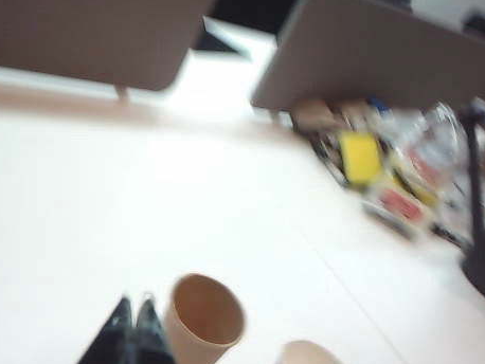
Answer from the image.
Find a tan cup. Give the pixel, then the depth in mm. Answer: 203,322, 456 mm
